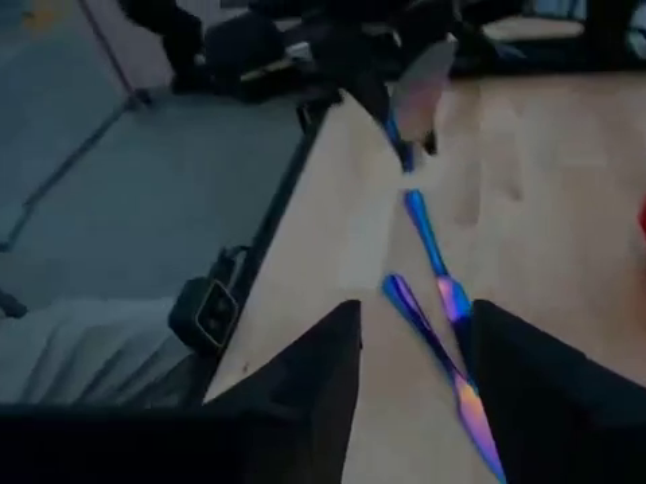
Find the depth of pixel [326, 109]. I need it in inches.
approximately 24in
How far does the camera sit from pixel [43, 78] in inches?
approximately 121in
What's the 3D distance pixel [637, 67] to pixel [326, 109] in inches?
approximately 16in
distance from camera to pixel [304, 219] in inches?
approximately 18in
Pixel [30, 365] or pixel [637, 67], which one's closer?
pixel [637, 67]
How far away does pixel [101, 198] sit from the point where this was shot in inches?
approximately 80in
